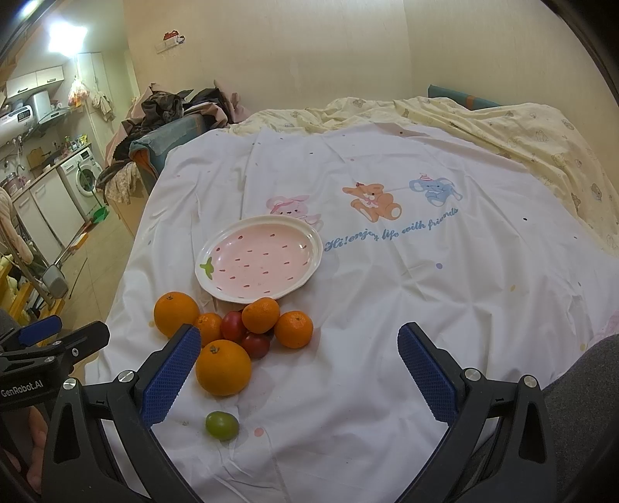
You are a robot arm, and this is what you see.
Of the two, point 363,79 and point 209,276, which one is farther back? It's point 363,79.
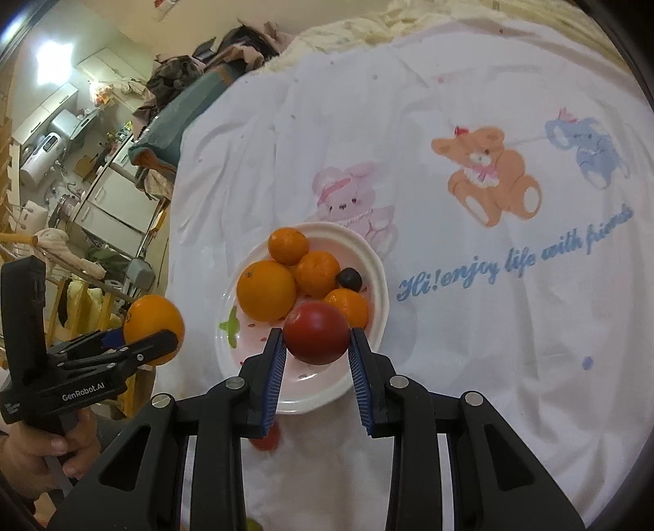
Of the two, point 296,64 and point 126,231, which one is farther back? It's point 126,231.
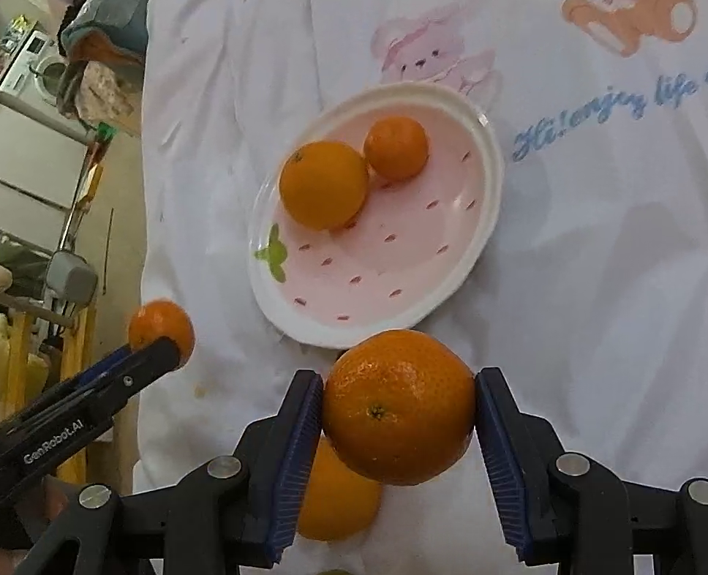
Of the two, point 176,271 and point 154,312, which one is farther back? It's point 176,271.
